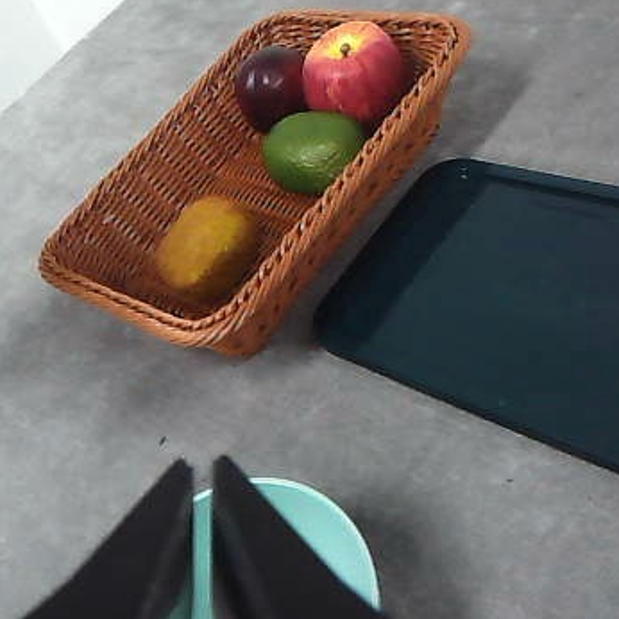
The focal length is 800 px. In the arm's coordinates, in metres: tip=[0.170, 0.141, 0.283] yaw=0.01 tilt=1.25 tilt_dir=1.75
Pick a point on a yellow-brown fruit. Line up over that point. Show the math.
Yellow-brown fruit: pixel (210, 245)
Going straight down, the gripper lands: below the picture
Gap right in the picture ≈ -0.084 m
Gap up in the picture ≈ 0.316 m
Picture right, in the arm's axes = (cos(yaw), sin(yaw)) = (cos(0.01), sin(0.01)) = (1.000, 0.010)
Picture up, in the arm's axes = (-sin(yaw), cos(yaw)) = (-0.010, 1.000)
Move = gap right · picture right + gap up · picture up = -0.084 · (1.000, 0.010) + 0.316 · (-0.010, 1.000) = (-0.087, 0.315) m
Target = tip + move = (0.170, 0.141) + (-0.087, 0.315) = (0.083, 0.456) m
Length of the move = √((-0.087)² + 0.315²) = 0.327 m
Already lined up (within 0.02 m)? 0.327 ≥ 0.02, so no
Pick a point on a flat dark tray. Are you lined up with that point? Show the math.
Flat dark tray: pixel (559, 312)
Going straight down, the gripper lands: below the picture
Gap right in the picture ≈ 0.089 m
Gap up in the picture ≈ 0.237 m
Picture right, in the arm's axes = (cos(yaw), sin(yaw)) = (cos(0.01), sin(0.01)) = (1.000, 0.010)
Picture up, in the arm's axes = (-sin(yaw), cos(yaw)) = (-0.010, 1.000)
Move = gap right · picture right + gap up · picture up = 0.089 · (1.000, 0.010) + 0.237 · (-0.010, 1.000) = (0.087, 0.238) m
Target = tip + move = (0.170, 0.141) + (0.087, 0.238) = (0.257, 0.379) m
Length of the move = √(0.087² + 0.238²) = 0.253 m
Lined up (within 0.02 m)? 0.253 ≥ 0.02, so no
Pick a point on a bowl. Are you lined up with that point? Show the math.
Bowl: pixel (346, 544)
Going straight down, the gripper lands: below the picture
Gap right in the picture ≈ -0.031 m
Gap up in the picture ≈ 0.110 m
Picture right, in the arm's axes = (cos(yaw), sin(yaw)) = (cos(0.01), sin(0.01)) = (1.000, 0.010)
Picture up, in the arm's axes = (-sin(yaw), cos(yaw)) = (-0.010, 1.000)
Move = gap right · picture right + gap up · picture up = -0.031 · (1.000, 0.010) + 0.110 · (-0.010, 1.000) = (-0.032, 0.110) m
Target = tip + move = (0.170, 0.141) + (-0.032, 0.110) = (0.138, 0.251) m
Length of the move = √((-0.032)² + 0.110²) = 0.115 m
Lined up (within 0.02 m)? 0.115 ≥ 0.02, so no
